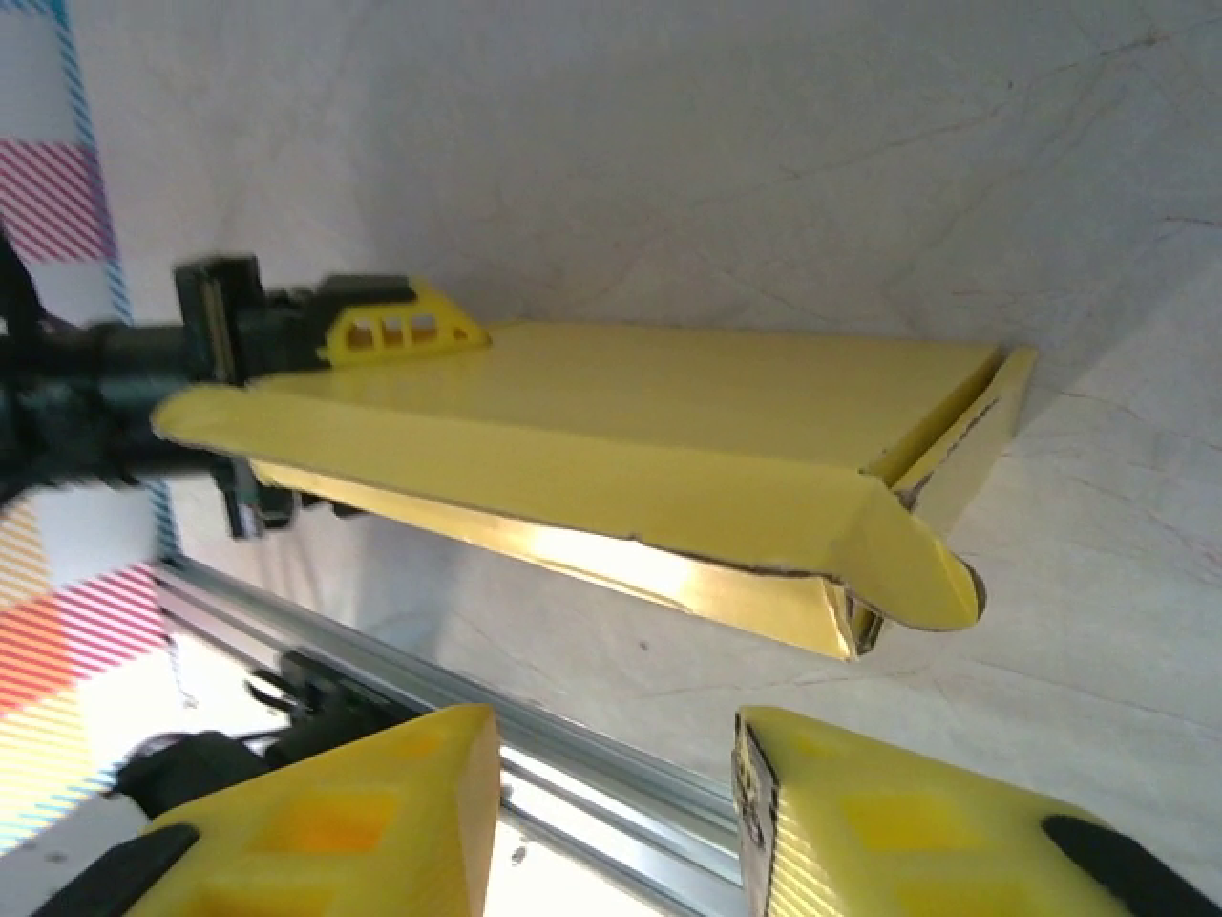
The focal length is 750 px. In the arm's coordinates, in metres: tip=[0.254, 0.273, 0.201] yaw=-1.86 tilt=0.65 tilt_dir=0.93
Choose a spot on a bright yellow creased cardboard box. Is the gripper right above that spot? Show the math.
Bright yellow creased cardboard box: at (760, 482)
Where the gripper would land: (774, 606)
Offset right in the image ~ -0.002 m
Offset up in the image ~ 0.022 m
Image right, in the arm's axes = (cos(yaw), sin(yaw)) = (cos(-1.86), sin(-1.86)) = (-0.285, -0.958)
Image up, in the arm's axes = (-sin(yaw), cos(yaw)) = (0.958, -0.285)
Move = offset right * image right + offset up * image up = -0.002 * (-0.285, -0.958) + 0.022 * (0.958, -0.285) = (0.022, -0.004) m
Goal = tip + move = (0.254, 0.273) + (0.022, -0.004) = (0.276, 0.269) m
Distance to move = sqrt(0.022**2 + (-0.004)**2) = 0.022 m
Lined up (within 0.02 m)? 0.022 >= 0.02, so no
